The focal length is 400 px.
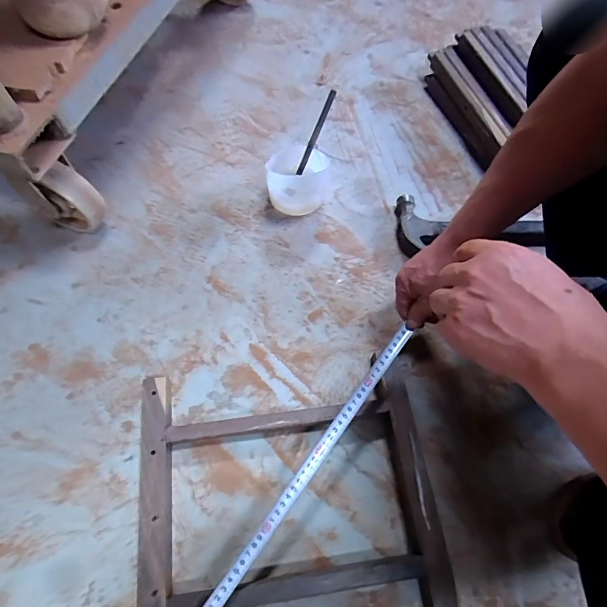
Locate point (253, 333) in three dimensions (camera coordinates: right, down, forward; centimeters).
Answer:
(-7.4, 4.5, 58.1)

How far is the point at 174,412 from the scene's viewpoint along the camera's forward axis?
531 millimetres

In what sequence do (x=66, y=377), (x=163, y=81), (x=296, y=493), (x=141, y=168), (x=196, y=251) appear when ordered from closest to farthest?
1. (x=296, y=493)
2. (x=66, y=377)
3. (x=196, y=251)
4. (x=141, y=168)
5. (x=163, y=81)

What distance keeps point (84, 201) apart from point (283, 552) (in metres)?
0.535

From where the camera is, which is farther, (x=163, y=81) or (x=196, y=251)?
(x=163, y=81)

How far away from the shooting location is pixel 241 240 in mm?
651

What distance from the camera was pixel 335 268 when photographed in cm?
63.4

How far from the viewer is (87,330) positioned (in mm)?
579

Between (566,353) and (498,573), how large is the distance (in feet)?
1.262

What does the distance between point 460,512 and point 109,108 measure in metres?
0.868

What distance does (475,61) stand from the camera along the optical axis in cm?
74.4

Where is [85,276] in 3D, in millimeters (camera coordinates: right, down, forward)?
(-337, -42, 614)

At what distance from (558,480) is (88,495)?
0.588m

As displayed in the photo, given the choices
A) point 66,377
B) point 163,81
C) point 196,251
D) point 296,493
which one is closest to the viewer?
point 296,493

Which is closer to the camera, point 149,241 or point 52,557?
point 52,557

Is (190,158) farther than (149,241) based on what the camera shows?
Yes

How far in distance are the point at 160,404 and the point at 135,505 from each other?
12.1cm

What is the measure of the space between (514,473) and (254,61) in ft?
2.933

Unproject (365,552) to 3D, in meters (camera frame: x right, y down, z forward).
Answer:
(0.073, 0.295, 0.471)

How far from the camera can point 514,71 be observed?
0.713 meters

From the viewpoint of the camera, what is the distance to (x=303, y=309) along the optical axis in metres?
0.602

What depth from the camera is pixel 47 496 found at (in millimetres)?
487

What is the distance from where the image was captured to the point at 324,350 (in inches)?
22.69
